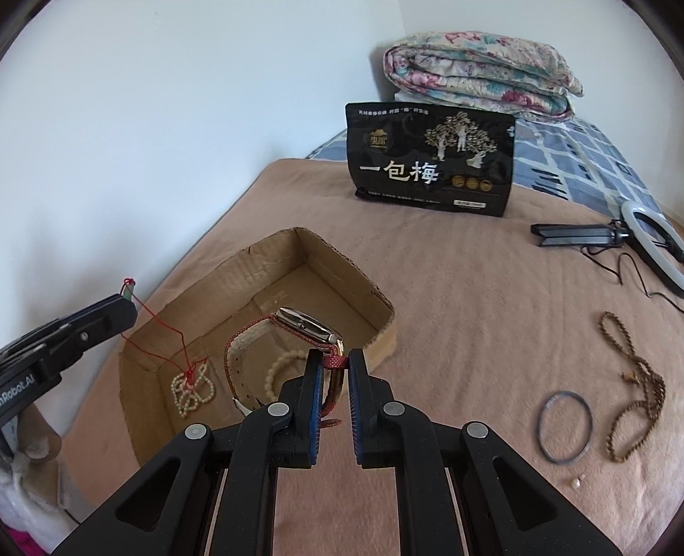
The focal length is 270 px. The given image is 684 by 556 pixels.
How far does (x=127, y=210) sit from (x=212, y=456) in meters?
0.412

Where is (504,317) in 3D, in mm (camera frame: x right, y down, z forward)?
(169, 39, 241)

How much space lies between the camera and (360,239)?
0.355 metres

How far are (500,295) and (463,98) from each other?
866mm

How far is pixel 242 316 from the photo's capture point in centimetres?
29.8

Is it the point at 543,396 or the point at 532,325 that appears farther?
the point at 532,325

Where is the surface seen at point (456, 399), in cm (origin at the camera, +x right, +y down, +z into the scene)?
(9.9, 10.3, 20.1)

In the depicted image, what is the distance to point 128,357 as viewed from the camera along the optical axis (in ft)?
0.742

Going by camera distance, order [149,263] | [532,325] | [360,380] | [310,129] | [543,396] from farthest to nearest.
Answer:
[310,129] > [149,263] > [532,325] > [543,396] > [360,380]

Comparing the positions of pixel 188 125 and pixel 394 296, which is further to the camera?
pixel 188 125

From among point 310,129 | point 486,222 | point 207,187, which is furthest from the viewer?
point 310,129

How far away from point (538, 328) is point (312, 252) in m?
0.261

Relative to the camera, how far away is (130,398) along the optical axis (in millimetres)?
188

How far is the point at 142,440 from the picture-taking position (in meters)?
0.162

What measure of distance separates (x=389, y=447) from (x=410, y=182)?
35.4 cm

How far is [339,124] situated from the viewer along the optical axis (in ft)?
2.401

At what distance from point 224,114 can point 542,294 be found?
577mm

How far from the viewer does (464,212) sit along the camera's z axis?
35.9 centimetres

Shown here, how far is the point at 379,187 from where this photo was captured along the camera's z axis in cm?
38.3

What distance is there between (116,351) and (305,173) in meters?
0.471

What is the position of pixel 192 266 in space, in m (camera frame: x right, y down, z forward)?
(-0.239, -0.021, 0.388)

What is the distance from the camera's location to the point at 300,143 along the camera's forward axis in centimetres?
61.4

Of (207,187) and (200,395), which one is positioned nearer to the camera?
(200,395)
